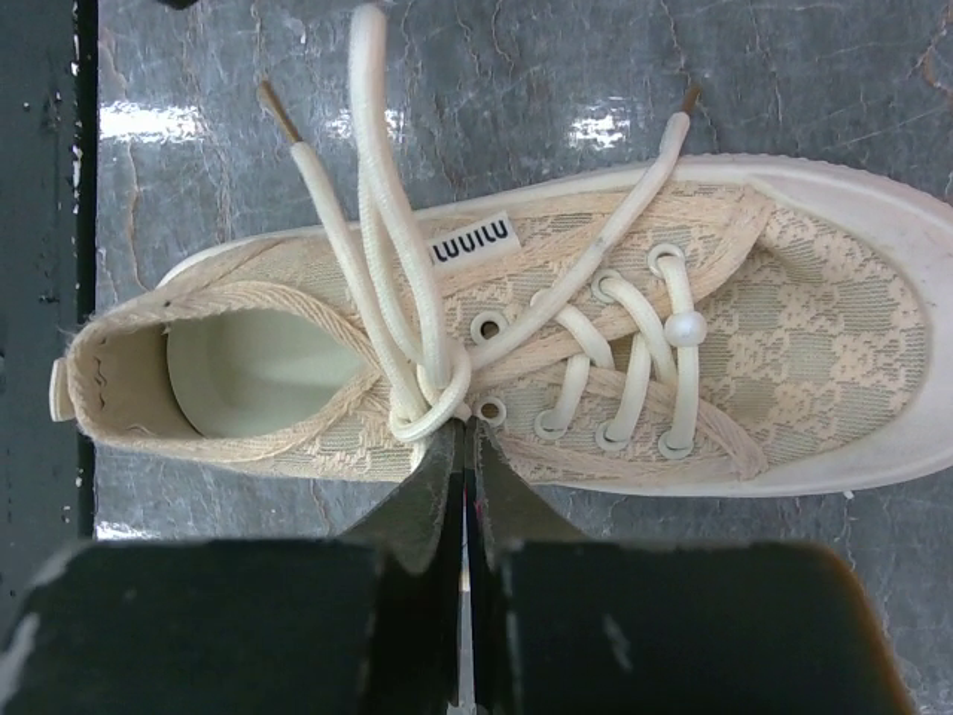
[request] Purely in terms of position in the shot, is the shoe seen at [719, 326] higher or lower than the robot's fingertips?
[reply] higher
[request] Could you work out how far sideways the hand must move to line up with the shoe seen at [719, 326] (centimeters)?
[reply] right by 6.9
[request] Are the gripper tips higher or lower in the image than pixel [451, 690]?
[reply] higher
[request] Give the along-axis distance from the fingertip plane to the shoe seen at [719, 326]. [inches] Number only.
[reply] 1.1
